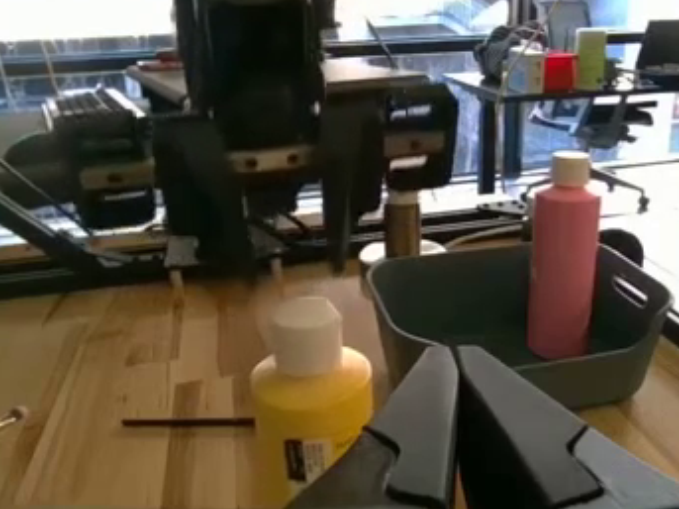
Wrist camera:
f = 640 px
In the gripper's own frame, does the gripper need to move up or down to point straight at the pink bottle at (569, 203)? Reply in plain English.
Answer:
In gripper coordinates, pointing straight at the pink bottle at (569, 203) requires the gripper to move down.
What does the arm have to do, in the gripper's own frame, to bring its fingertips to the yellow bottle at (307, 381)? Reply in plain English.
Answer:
It's 4.7 cm left, 7.5 cm down and 11.7 cm forward.
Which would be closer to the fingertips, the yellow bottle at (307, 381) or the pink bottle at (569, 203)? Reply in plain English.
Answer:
I'd say the yellow bottle.
